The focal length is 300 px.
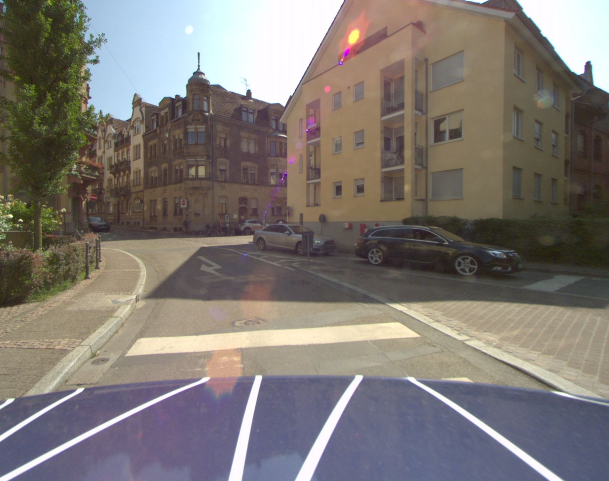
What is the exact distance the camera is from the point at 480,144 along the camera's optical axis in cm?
1460

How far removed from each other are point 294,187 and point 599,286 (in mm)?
17703

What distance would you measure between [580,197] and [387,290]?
2468 centimetres

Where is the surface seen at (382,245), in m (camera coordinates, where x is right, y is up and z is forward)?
(2.55, -0.14, 10.76)

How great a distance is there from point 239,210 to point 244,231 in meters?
4.45

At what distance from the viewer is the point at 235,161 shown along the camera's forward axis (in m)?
30.7

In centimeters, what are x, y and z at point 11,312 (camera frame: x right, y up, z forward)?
(-497, -124, 437)

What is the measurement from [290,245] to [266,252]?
2.30 m

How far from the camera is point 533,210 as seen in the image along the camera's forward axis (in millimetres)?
17082

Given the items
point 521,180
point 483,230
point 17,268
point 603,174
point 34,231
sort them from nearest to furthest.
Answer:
point 17,268, point 34,231, point 483,230, point 521,180, point 603,174

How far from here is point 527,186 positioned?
53.5 ft

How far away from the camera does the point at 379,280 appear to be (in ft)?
27.5

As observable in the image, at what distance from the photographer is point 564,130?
20.9m

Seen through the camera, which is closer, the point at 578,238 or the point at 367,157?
the point at 578,238

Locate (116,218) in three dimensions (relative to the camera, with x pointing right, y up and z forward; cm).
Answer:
(-2791, 327, 4007)

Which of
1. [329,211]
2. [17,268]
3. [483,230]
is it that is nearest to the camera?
[17,268]

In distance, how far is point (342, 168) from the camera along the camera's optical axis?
60.8 feet

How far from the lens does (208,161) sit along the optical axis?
2756 centimetres

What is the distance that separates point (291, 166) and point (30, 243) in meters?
17.9

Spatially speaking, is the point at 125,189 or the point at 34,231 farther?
the point at 125,189

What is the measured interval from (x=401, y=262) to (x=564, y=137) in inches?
708

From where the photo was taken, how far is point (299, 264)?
11398 millimetres

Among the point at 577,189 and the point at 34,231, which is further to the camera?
the point at 577,189
